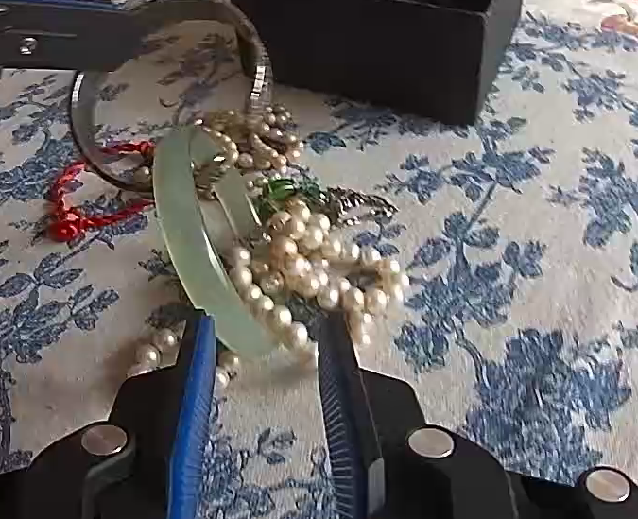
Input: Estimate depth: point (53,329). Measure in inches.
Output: Depth: 7.5 inches.
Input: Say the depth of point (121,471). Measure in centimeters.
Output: Roughly 7.4 centimeters.
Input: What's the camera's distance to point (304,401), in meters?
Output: It's 0.172 meters away.
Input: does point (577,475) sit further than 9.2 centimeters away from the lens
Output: yes
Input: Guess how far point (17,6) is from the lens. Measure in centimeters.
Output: Roughly 11.9 centimeters.
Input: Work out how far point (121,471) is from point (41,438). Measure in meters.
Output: The distance is about 0.109 meters.
